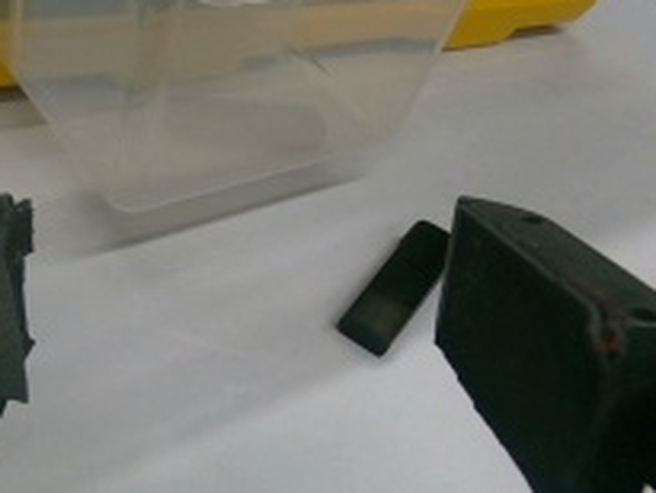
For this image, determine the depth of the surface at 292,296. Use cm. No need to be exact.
21 cm
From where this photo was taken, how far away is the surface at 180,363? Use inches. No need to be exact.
7 in
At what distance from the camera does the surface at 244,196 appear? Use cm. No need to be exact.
25 cm
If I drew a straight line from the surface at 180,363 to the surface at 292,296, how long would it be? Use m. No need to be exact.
0.05 m
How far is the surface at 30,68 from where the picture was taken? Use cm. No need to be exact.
20 cm
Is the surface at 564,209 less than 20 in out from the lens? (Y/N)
Y
